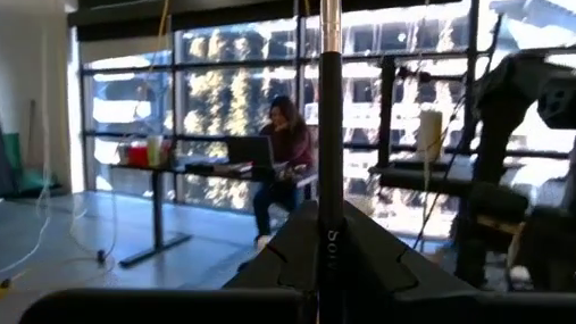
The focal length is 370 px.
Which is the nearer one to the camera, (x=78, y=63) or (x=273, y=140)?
(x=273, y=140)

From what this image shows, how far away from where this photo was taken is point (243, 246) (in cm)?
324.9

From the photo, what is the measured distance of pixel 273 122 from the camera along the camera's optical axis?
284.0 centimetres

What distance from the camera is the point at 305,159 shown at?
2725mm

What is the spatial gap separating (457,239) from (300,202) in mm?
1774

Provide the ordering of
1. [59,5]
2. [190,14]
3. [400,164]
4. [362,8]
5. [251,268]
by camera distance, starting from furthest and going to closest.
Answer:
[59,5] → [190,14] → [362,8] → [400,164] → [251,268]

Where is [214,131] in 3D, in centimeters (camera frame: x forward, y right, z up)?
(403.6, -81.2, 33.7)

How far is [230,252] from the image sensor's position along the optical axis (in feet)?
10.180

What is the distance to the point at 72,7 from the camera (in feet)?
14.351

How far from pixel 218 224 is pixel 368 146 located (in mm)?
1699

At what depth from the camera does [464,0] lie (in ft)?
9.563

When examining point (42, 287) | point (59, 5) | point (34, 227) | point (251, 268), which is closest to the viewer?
point (251, 268)

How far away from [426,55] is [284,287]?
3.370 meters

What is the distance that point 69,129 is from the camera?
15.136 ft

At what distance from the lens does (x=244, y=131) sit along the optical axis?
3.876 metres

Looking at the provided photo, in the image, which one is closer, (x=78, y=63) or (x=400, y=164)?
(x=400, y=164)

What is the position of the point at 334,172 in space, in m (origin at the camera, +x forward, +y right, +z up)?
(0.092, 0.012, -0.003)

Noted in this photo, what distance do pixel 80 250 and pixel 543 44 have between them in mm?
4099

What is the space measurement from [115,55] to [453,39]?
375.8cm

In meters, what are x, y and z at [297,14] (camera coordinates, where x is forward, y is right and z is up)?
(3.442, 0.085, 1.399)

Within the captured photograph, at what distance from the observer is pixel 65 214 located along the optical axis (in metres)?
3.940

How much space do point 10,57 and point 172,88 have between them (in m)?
1.848

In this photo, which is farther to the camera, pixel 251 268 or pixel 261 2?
pixel 261 2
